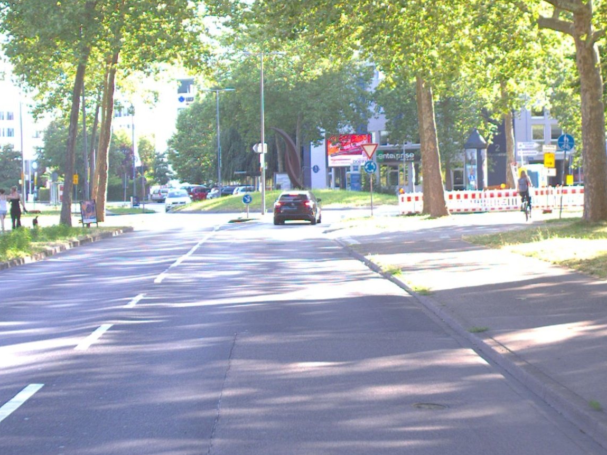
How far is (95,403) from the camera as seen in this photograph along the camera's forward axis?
12.6 metres

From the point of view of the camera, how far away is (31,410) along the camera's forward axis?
11.9 m

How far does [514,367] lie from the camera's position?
15.8 m

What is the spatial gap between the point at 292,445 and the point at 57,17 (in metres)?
51.4

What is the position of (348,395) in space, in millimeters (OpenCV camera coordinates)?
(327, 1218, 13217)

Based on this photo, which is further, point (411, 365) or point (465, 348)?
point (465, 348)

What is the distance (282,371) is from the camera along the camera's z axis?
1492cm

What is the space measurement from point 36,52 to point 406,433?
176 ft

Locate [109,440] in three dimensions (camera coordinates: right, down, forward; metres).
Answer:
(-1.15, 1.26, 10.75)

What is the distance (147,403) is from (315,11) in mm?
34304

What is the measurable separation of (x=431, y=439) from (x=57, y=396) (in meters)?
3.02

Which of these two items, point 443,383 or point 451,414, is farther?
point 443,383

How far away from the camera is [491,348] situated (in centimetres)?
1747

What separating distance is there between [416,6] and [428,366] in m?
26.9

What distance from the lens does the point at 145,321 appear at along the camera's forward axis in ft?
66.9

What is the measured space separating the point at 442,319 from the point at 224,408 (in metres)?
8.61

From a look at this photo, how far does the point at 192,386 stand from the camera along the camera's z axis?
45.3 feet

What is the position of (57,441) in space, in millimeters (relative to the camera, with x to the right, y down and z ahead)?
(-1448, 1249, 10636)

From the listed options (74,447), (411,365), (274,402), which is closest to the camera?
(74,447)

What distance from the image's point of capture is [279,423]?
11.7 metres

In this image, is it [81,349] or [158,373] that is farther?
[81,349]

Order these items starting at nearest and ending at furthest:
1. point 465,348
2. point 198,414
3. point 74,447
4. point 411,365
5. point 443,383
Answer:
point 74,447 → point 198,414 → point 443,383 → point 411,365 → point 465,348

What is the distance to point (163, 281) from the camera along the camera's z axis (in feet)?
95.8
